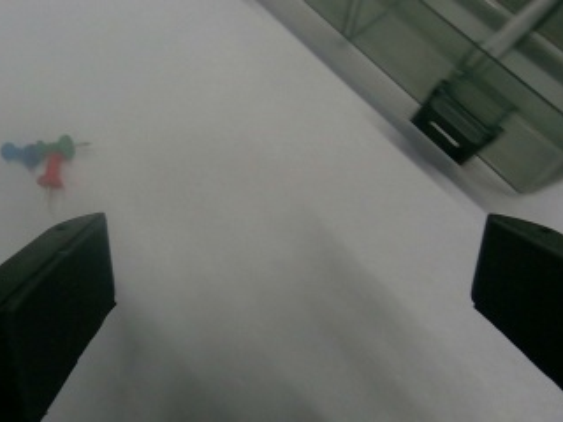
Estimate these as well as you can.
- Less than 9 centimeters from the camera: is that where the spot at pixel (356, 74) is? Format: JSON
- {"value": false}
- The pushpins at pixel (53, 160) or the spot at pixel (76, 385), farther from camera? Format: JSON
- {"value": "pushpins at pixel (53, 160)"}
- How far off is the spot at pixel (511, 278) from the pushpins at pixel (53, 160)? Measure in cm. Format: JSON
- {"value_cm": 16.1}
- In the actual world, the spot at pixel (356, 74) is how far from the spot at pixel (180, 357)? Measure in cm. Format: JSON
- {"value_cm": 13.3}
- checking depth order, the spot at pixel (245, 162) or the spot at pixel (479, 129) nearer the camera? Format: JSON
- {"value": "spot at pixel (479, 129)"}
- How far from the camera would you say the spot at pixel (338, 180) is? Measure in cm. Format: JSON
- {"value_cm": 15.3}
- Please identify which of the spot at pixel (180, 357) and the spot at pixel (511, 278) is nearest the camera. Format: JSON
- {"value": "spot at pixel (511, 278)"}
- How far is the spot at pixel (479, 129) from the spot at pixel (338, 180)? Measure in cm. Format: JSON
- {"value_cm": 5.1}
